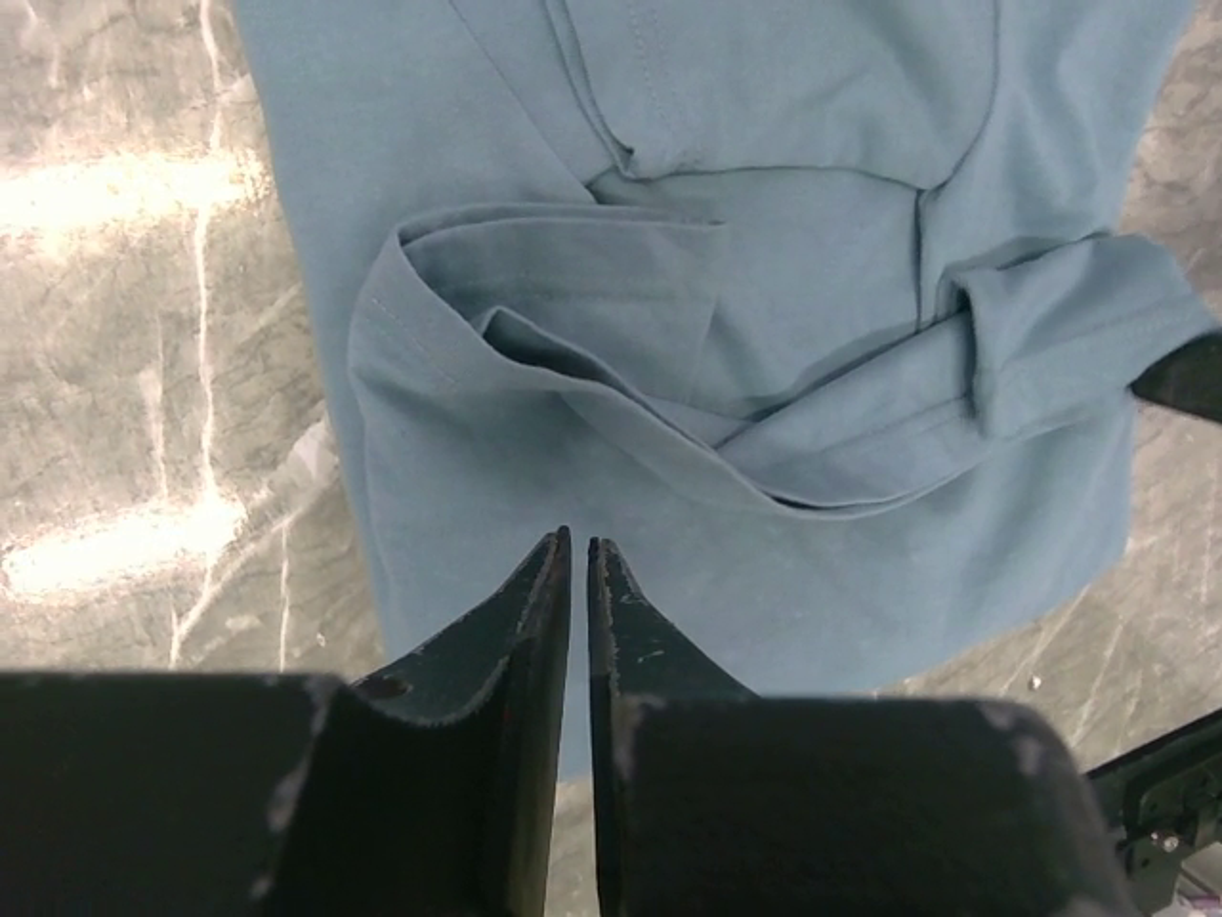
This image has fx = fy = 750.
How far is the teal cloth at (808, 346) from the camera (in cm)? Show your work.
Physical span ≈ 27.3 cm
Edges: (317, 346), (1175, 346)
Span in the image = 1175 - 317 = 858 px
Distance = focal length × physical span / span in the image = 750 × 27.3 / 858 = 23.9 cm
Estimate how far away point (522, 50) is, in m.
0.203
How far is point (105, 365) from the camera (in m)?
0.191
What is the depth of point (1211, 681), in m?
0.413
